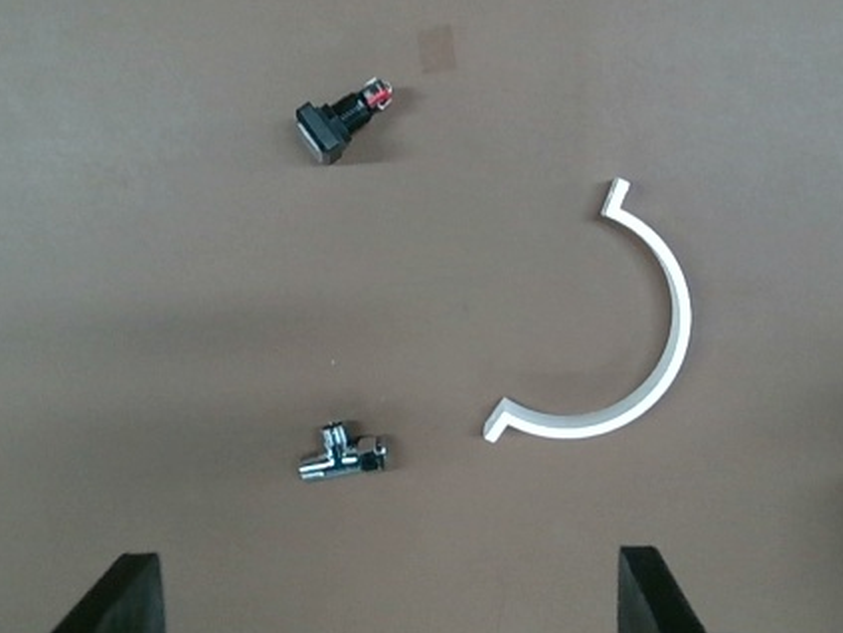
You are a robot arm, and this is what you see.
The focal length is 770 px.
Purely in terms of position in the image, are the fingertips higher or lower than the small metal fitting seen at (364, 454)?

In the image, the fingertips appear lower than the small metal fitting seen at (364, 454).

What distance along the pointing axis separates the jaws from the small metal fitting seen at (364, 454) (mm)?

360 mm or so.

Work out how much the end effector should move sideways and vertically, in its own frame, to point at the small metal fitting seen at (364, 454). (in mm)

Shift 45 mm to the left and 93 mm down.

